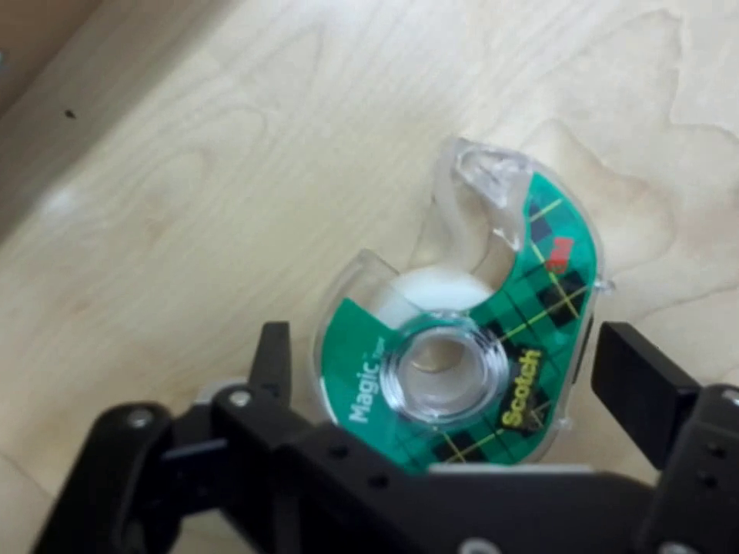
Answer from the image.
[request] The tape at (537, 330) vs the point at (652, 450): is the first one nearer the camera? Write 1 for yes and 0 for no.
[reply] 0
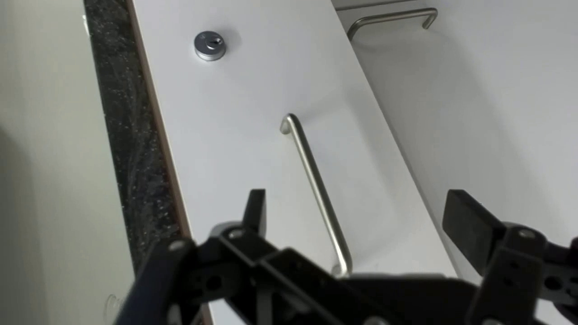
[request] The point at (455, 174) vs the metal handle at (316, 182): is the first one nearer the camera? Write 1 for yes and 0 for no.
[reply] 0
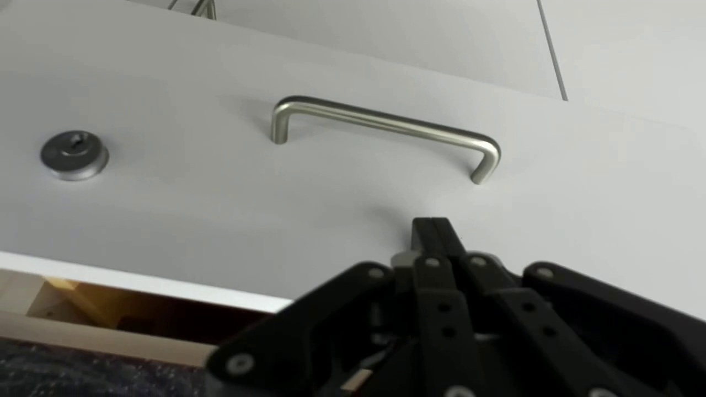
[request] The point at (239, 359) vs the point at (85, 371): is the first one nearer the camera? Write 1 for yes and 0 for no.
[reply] 1
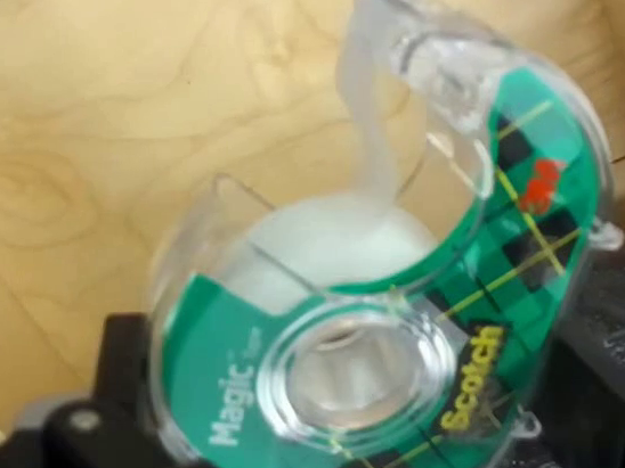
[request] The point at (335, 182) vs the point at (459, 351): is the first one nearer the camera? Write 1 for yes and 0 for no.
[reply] 0
